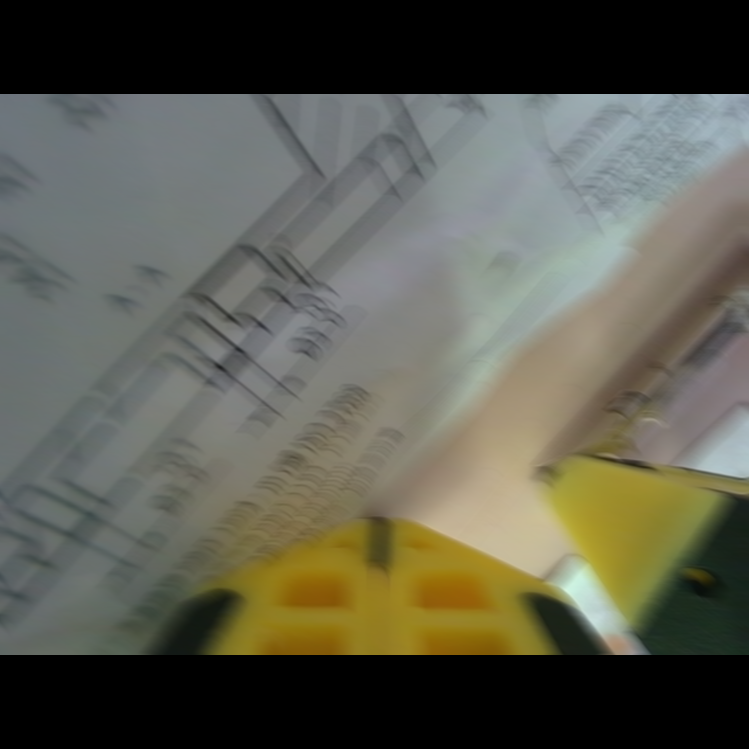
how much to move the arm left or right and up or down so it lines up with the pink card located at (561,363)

4.1cm to the right / 2.4cm up.

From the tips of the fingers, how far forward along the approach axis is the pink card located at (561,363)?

About 2.4cm.

